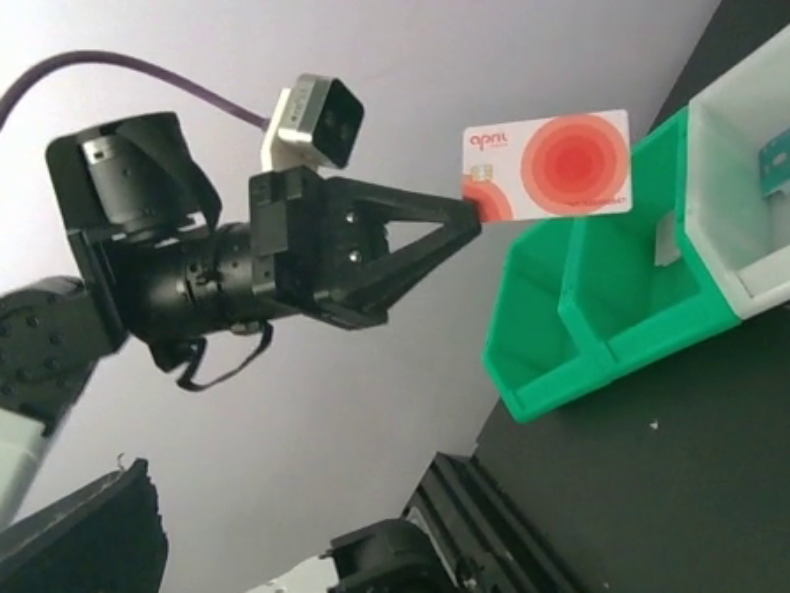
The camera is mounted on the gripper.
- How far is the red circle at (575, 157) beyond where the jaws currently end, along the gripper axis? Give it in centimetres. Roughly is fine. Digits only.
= 25
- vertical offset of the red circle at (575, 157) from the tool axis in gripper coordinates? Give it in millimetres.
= 28 down
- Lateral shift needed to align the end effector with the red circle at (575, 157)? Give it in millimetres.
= 46 to the right
